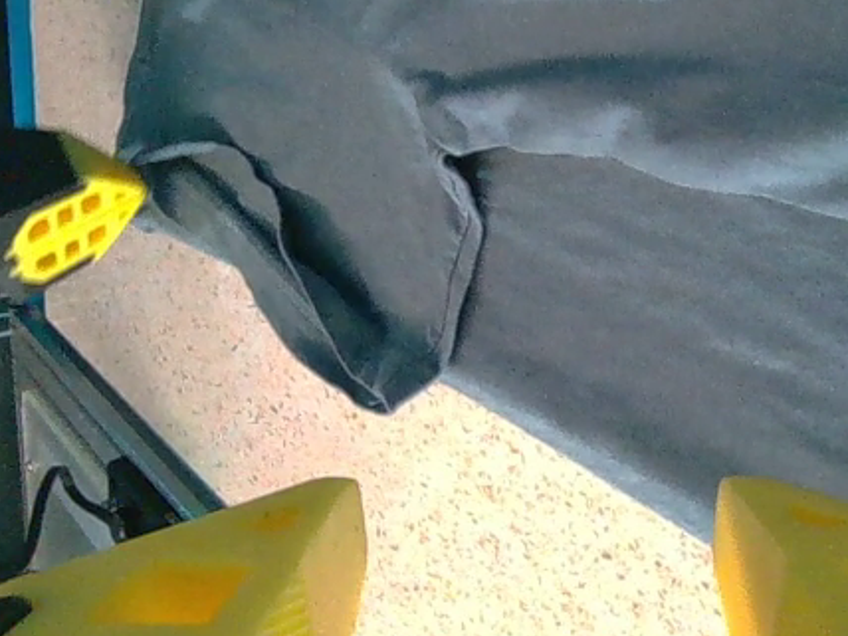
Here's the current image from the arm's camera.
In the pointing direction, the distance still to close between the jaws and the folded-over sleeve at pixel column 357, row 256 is 20 centimeters.
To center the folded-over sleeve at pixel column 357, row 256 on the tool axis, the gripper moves 7 centimeters to the left and 8 centimeters down.
